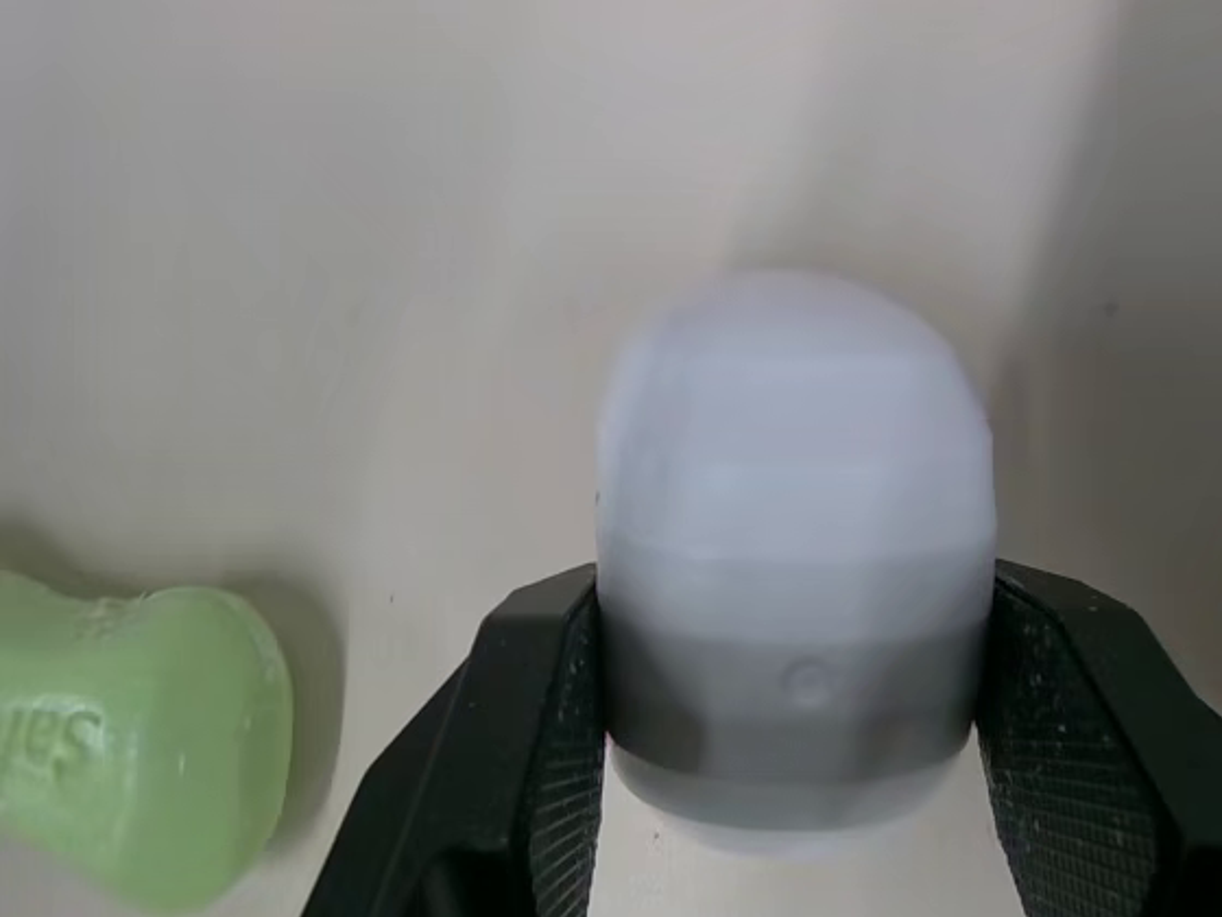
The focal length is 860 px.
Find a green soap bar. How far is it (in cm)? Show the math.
Position in the image: (147, 704)
Endpoints: (146, 597), (146, 907)
Size in the image = 907 − 597 = 310 px
True size ≈ 4.6 cm
Depth = focal length × true size ÷ size in the image = 860 × 4.6 ÷ 310 = 12.8 cm
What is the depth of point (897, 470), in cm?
7.6
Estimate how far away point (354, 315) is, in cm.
13.8
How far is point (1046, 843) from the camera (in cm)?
7.4
